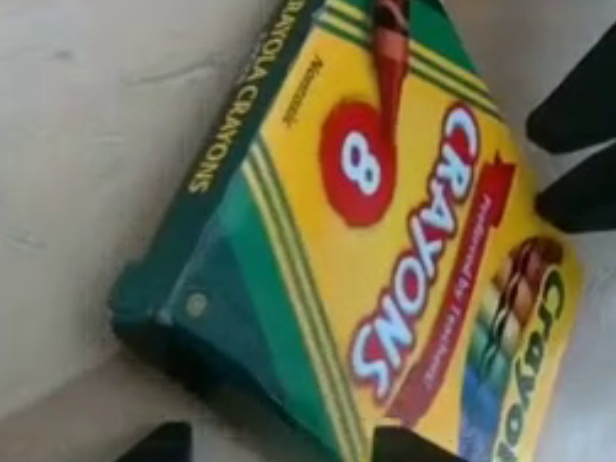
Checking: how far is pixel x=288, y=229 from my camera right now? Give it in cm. 10.3 cm
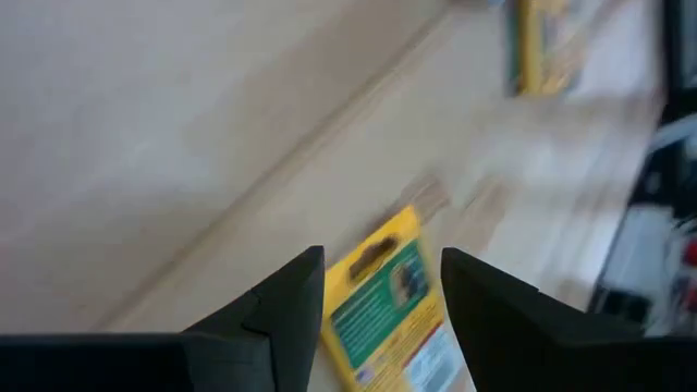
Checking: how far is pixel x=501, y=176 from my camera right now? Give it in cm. 25.0 cm
